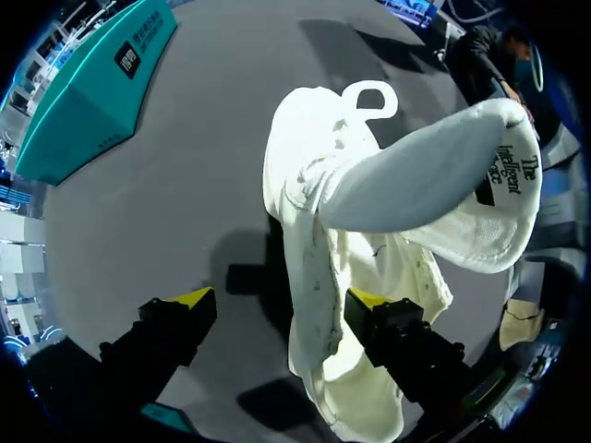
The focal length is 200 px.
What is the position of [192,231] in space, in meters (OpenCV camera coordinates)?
(-0.097, 0.010, 0.179)

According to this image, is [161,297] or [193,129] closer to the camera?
[161,297]

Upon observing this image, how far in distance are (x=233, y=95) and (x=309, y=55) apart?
0.13 metres

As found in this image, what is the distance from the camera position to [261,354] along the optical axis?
6.60 inches

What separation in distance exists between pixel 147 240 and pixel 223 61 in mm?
267

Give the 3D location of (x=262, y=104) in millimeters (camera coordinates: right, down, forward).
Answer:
(-31, -135, 197)

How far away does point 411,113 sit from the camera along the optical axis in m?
0.20

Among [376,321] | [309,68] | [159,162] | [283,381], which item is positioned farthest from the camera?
[309,68]

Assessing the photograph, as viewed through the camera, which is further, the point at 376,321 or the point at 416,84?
the point at 416,84

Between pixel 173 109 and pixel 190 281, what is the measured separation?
0.22 m

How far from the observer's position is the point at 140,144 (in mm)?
187

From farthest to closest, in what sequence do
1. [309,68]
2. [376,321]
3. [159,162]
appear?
[309,68]
[159,162]
[376,321]

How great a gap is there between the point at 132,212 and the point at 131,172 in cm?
5.4

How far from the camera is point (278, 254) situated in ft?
0.59

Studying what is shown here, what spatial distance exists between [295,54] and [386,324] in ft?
1.05

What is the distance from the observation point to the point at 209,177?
18.5 centimetres

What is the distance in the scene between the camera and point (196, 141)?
0.621ft

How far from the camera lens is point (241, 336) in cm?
16.9

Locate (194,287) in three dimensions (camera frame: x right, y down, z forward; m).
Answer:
(-0.096, 0.067, 0.173)

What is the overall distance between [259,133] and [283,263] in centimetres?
13.6

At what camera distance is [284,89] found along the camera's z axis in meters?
0.20

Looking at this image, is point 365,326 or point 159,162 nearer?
point 365,326

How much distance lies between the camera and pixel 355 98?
199 mm
